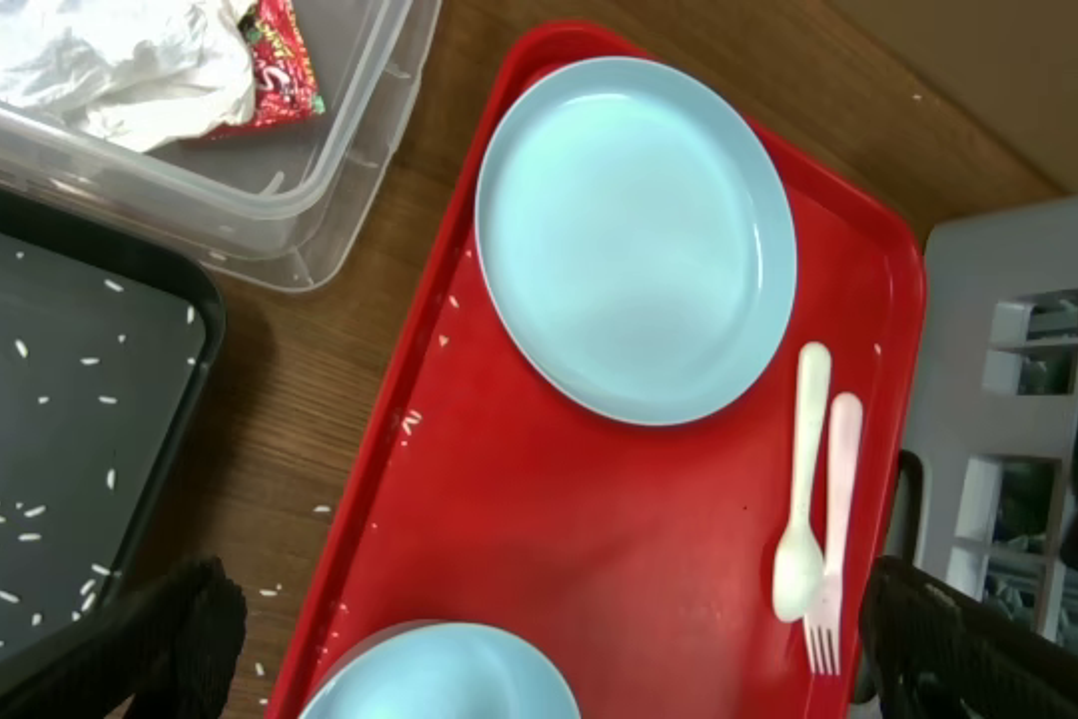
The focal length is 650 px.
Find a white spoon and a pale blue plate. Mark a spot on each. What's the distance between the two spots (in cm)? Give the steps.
White spoon: at (797, 566), depth ≈ 35.8 cm
Pale blue plate: at (637, 230), depth ≈ 34.2 cm
Offset across the image ≈ 20.4 cm
Depth offset = 35.8 - 34.2 = 1.6 cm
Straight-line distance = sqrt(offset across the image^2 + depth offset^2) = sqrt(20.4^2 + 1.6^2) = 20.5 cm
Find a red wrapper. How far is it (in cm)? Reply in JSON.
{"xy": [286, 100], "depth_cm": 25.7}
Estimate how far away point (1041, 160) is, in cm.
49.6
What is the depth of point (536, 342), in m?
0.310
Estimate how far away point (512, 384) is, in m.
0.309
